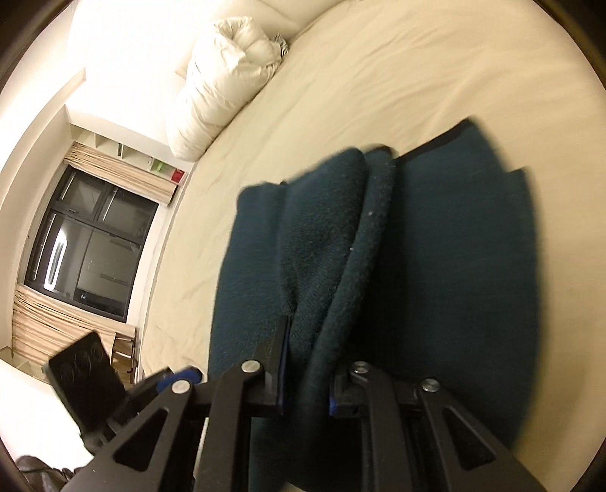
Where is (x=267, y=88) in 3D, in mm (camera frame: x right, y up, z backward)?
(-142, 685, -723)

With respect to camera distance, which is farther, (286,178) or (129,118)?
(129,118)

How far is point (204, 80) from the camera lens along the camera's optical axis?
0.74 metres

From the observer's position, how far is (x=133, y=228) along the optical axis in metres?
2.27

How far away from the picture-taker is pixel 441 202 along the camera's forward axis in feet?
0.40

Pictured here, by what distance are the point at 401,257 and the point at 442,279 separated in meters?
0.03

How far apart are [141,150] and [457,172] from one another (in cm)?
265.7

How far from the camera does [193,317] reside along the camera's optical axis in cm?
41.9

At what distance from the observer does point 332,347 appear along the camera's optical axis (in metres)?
0.09

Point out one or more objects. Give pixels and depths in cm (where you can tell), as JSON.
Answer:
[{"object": "white pillow", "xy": [223, 87], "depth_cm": 76.6}, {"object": "teal garment", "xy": [325, 235]}, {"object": "dark window", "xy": [91, 246]}]

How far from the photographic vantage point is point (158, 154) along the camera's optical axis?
1.87 metres

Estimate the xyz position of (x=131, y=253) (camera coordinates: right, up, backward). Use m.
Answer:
(-2.077, 0.116, -2.257)

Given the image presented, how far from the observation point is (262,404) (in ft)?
0.21

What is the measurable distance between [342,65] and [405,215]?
14.77 inches

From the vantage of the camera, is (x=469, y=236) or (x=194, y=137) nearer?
(x=469, y=236)

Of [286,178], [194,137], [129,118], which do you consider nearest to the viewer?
[286,178]

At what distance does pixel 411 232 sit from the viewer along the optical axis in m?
0.13

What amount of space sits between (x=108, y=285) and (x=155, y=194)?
4.046 feet
